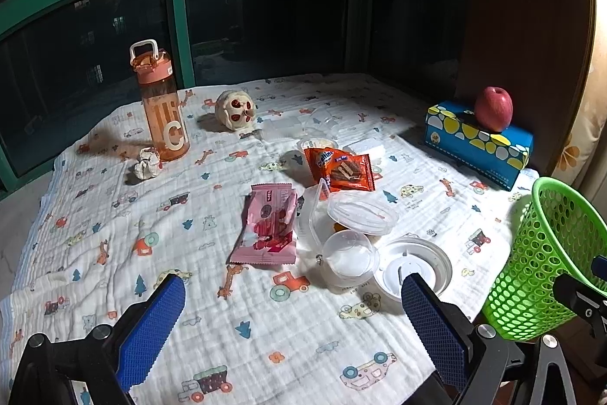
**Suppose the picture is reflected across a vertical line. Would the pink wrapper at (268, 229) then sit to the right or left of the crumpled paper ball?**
left

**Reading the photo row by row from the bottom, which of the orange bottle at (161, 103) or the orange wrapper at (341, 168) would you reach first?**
the orange wrapper

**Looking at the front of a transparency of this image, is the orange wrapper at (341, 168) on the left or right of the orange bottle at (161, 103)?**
right

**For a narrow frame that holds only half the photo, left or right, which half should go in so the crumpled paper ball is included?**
left

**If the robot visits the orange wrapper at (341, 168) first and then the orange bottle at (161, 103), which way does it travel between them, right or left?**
left

